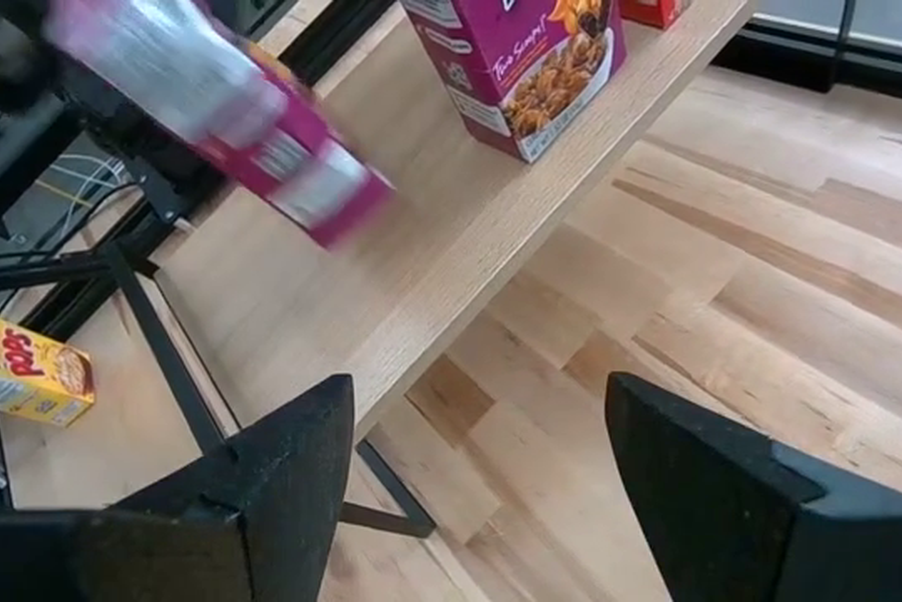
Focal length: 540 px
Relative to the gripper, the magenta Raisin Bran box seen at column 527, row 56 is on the right.
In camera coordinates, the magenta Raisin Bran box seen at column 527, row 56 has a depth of 22.0 centimetres.
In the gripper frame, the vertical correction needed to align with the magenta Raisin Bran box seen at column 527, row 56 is 7.2 centimetres up.
